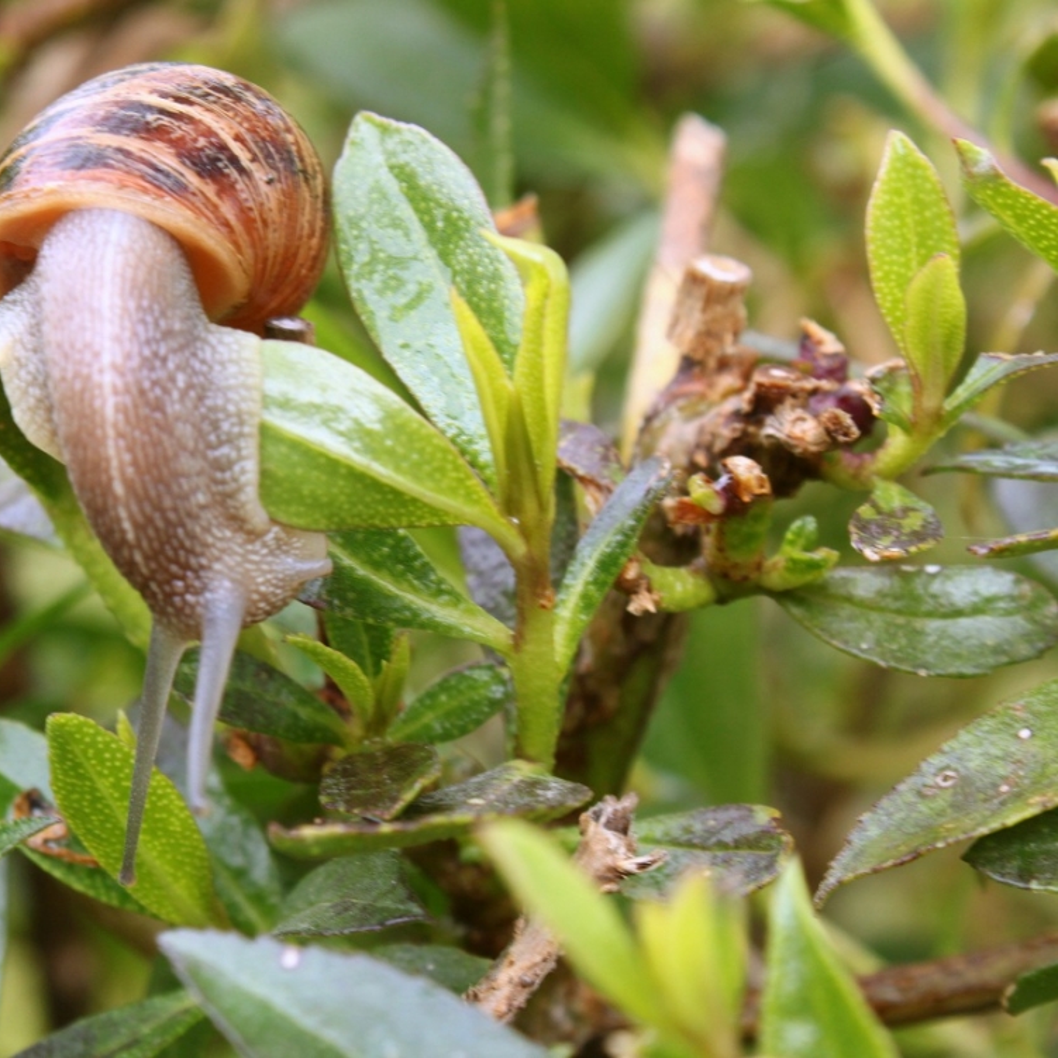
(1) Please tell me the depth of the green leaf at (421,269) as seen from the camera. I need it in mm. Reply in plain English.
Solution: The z-distance from the camera to the green leaf at (421,269) is 170 mm.
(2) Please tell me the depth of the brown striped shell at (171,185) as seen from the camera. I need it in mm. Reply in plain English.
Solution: The z-distance from the camera to the brown striped shell at (171,185) is 186 mm.
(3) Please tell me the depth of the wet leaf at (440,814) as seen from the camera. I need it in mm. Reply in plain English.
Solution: The z-distance from the camera to the wet leaf at (440,814) is 152 mm.
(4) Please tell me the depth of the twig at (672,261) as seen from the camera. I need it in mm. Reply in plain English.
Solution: The z-distance from the camera to the twig at (672,261) is 224 mm.
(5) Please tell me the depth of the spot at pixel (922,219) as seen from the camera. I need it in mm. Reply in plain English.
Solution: The z-distance from the camera to the spot at pixel (922,219) is 168 mm.
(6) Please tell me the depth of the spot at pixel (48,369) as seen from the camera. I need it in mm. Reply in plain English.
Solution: The z-distance from the camera to the spot at pixel (48,369) is 176 mm.
